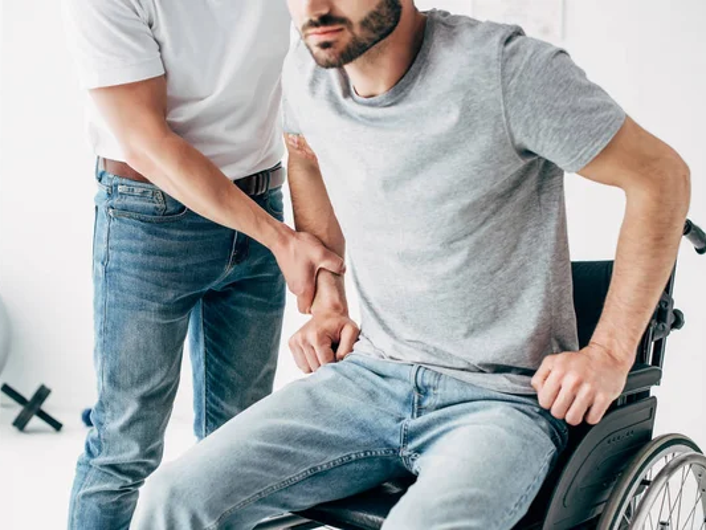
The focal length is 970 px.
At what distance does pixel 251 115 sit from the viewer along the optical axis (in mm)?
1801

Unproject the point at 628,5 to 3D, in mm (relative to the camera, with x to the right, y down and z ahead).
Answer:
(918, -863, 3228)

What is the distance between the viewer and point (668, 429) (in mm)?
3360

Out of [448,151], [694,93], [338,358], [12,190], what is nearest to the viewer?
[448,151]

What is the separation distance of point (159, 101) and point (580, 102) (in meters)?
0.76

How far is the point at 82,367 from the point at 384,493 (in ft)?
9.47

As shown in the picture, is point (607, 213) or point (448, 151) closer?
point (448, 151)

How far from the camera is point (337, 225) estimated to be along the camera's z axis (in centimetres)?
173

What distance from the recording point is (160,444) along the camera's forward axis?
6.12ft

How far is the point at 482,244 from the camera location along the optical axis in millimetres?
1391

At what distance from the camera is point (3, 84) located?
13.0 ft

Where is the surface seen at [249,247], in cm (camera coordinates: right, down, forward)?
(-19, -3, 181)

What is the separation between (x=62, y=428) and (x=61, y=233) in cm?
80

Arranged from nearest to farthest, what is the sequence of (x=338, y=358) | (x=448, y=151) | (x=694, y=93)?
(x=448, y=151) < (x=338, y=358) < (x=694, y=93)

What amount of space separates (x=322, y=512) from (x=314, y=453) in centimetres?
9

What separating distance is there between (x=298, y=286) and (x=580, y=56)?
78.6 inches

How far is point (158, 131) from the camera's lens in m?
1.64

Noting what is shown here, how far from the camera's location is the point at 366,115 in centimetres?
143

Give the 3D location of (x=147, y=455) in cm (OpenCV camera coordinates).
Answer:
(-38, 36, 181)

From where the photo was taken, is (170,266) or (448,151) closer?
(448,151)

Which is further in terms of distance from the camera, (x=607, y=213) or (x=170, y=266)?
(x=607, y=213)

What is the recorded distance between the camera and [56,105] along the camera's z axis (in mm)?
3965

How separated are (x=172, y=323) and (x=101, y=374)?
158 millimetres
